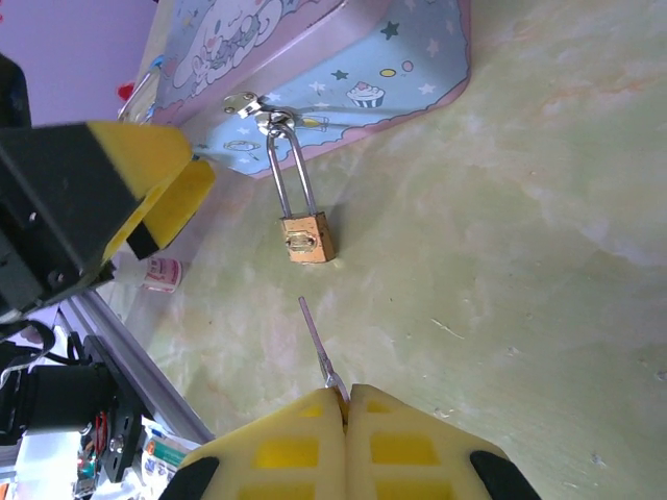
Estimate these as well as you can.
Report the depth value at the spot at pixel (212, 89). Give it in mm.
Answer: 190 mm
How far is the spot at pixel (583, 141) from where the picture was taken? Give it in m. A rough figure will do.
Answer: 0.14 m
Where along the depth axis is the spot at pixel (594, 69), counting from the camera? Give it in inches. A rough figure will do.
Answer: 6 in
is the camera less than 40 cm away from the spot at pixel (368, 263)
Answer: Yes
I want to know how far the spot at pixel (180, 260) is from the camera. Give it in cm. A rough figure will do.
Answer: 36 cm
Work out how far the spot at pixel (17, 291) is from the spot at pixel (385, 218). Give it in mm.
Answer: 159 mm
